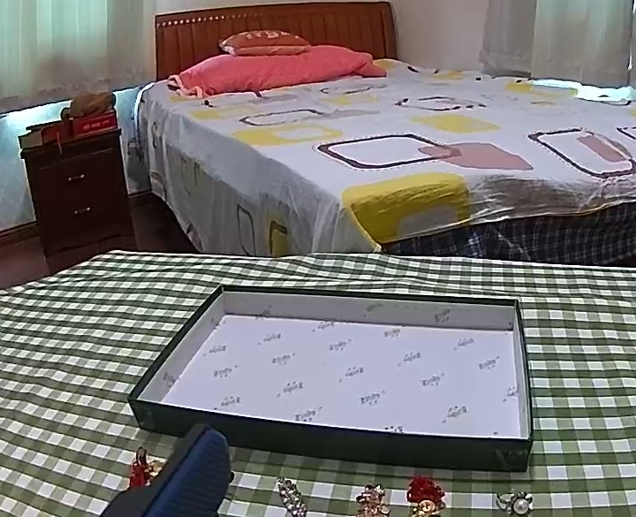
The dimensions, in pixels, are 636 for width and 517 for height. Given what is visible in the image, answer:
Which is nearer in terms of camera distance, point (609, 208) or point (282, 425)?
point (282, 425)

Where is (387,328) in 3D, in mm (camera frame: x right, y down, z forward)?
(72, 73, 562)

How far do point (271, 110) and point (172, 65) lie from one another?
1211 millimetres

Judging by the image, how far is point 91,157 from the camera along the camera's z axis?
2.194m

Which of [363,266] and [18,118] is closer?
[363,266]

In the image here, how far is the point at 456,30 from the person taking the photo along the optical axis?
99.58 inches

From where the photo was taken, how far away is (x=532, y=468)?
1.181ft

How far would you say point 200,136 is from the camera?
1.466m

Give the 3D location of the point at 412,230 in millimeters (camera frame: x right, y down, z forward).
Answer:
(143, -43, 814)

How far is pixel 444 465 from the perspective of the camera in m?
0.374

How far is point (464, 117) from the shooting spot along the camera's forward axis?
1.342 m

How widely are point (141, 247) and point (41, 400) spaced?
1797mm

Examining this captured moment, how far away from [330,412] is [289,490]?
0.096 meters

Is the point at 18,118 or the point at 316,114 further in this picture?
the point at 18,118

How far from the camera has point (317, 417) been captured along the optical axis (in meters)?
0.444

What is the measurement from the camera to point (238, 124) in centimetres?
141.4

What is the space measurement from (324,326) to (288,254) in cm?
39.7

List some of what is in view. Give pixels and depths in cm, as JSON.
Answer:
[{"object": "empty tray", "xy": [335, 435], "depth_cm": 38.7}]
